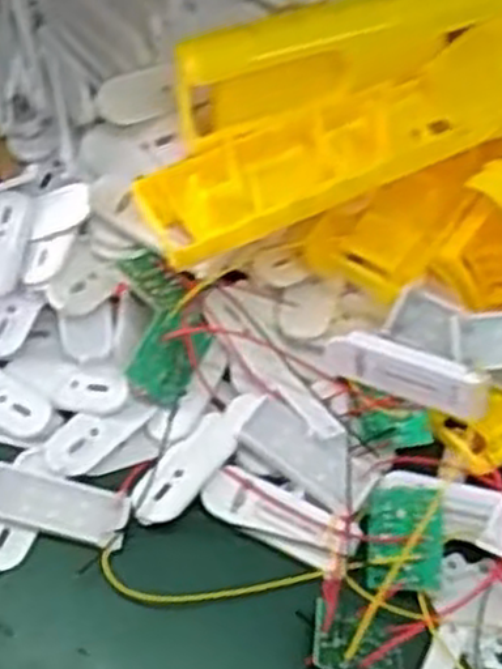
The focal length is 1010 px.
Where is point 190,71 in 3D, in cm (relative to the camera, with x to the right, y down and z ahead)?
(-2.2, -9.1, 36.4)

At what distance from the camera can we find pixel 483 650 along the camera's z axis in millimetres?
343

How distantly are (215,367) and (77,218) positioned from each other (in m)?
0.075

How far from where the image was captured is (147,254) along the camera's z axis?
0.380 meters

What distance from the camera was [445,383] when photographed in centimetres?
34.6

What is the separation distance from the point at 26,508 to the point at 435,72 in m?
0.219

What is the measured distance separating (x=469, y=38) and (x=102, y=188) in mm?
146

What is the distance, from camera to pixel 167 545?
0.352m

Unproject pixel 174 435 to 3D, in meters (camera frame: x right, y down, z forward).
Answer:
(-0.028, 0.037, 0.368)

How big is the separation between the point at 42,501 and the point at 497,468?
0.531 ft

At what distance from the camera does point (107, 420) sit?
369 millimetres

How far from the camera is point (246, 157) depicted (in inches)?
14.93

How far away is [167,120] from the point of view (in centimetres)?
39.1

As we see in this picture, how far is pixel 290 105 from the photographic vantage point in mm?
384

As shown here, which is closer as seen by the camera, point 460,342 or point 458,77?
point 460,342

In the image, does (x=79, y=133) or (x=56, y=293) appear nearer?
(x=56, y=293)

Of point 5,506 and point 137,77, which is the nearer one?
point 5,506

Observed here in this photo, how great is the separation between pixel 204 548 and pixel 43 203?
14.3cm

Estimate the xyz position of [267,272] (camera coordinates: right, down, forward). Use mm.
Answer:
(6, -23, 389)

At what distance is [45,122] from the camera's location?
1.324 ft
